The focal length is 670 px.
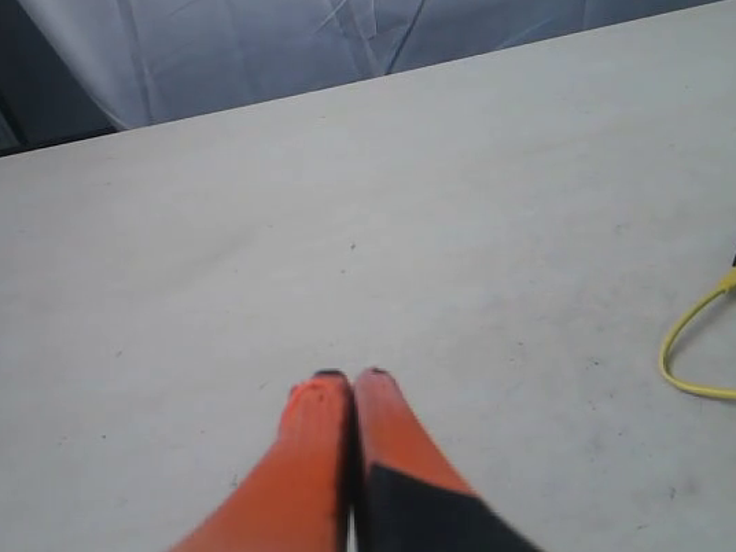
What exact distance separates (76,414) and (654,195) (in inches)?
17.75

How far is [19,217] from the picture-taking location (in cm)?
59.9

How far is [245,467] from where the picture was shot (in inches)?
16.45

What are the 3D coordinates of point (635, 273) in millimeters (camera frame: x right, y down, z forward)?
(187, -2, 484)

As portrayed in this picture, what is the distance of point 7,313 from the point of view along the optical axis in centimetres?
52.3

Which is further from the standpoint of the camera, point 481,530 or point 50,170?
point 50,170

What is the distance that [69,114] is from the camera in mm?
1072

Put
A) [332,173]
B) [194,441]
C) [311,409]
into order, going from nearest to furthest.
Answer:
[311,409]
[194,441]
[332,173]

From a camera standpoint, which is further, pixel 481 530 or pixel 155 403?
pixel 155 403

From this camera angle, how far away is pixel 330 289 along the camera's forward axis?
0.50 meters

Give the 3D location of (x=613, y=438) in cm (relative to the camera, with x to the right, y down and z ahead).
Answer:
(14.2, 9.4, 40.7)

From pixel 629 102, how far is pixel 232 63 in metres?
0.41

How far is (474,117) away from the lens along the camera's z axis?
0.62 m

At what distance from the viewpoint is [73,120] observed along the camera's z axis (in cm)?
107.8

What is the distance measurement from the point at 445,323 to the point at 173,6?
1.476 feet

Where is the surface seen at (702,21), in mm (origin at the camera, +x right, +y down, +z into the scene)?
(335, -256, 684)

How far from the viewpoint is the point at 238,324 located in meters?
0.49

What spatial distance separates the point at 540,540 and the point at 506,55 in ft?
1.58

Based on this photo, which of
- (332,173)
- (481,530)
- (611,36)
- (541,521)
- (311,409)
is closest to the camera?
(481,530)

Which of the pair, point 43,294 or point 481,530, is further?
point 43,294

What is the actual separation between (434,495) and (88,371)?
1.477 ft

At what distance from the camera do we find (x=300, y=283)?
51.1 cm

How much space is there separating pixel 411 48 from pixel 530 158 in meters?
0.26
